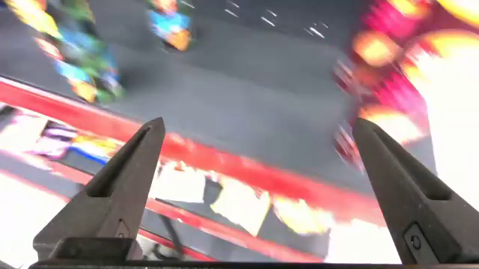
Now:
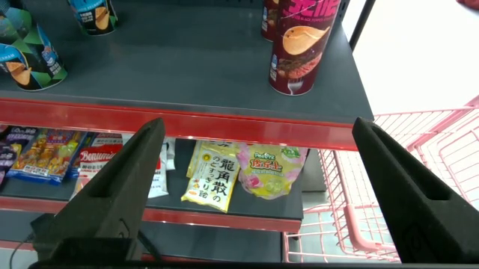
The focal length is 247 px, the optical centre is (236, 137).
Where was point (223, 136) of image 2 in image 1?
[275, 193]
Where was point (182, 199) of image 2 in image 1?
[215, 211]
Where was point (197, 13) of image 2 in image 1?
[271, 39]
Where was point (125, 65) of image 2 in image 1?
[191, 91]
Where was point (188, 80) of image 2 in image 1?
[250, 123]
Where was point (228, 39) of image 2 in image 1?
[299, 79]
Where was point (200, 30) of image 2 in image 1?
[271, 61]
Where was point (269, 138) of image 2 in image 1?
[323, 207]
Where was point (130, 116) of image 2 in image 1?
[187, 152]
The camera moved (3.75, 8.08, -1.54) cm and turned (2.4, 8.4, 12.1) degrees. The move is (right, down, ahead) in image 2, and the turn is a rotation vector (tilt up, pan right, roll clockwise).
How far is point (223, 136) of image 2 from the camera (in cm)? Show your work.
Match in image 1: (275, 193)
Lens distortion: small
Corrected for the turn = (275, 193) rotated by (-2.4, -8.4, -12.1) degrees = (251, 197)
Shift in y = 197 - 136 = 61 px
Pixels from centre = 197 - 137 = 60 px
Depth = (focal length × move down - pixels from centre × move ahead) / shift = (247 × 8.08 - 60 × (-1.54)) / 61 = (1995.76 - (-92.4)) / 61 = 2088.16 / 61 = 34.2 cm
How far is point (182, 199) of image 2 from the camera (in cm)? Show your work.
Match in image 1: (215, 211)
Lens distortion: small
Corrected for the turn = (215, 211) rotated by (-2.4, -8.4, -12.1) degrees = (195, 231)
Shift in y = 231 - 199 = 32 px
Pixels from centre = 231 - 137 = 94 px
Depth = (focal length × move down - pixels from centre × move ahead) / shift = (247 × 8.08 - 94 × (-1.54)) / 32 = (1995.76 - (-144.76)) / 32 = 2140.52 / 32 = 66.9 cm
